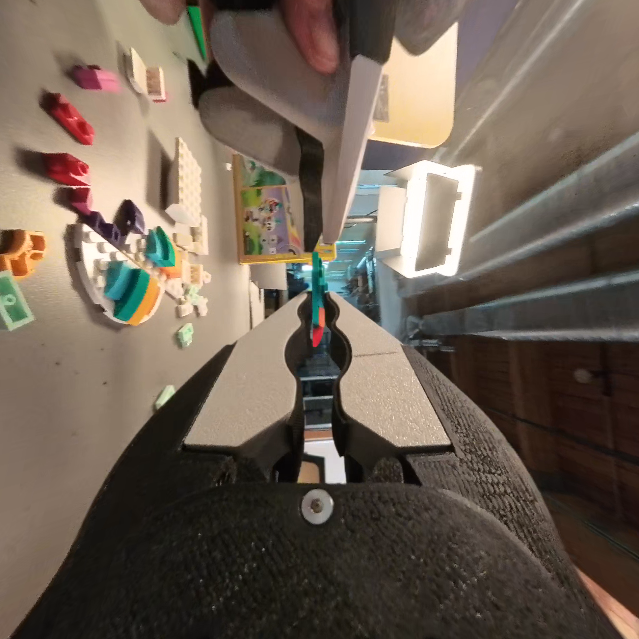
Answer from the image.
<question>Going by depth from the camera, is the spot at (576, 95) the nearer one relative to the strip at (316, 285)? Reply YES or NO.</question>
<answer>NO</answer>
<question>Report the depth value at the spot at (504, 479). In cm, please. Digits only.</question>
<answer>5.8</answer>
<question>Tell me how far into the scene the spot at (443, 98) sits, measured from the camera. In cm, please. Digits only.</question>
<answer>47.6</answer>
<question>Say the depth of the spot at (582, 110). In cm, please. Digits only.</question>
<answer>218.3</answer>
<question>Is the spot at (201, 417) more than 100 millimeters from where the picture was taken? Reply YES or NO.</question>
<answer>NO</answer>
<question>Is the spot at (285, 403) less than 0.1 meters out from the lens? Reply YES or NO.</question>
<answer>YES</answer>
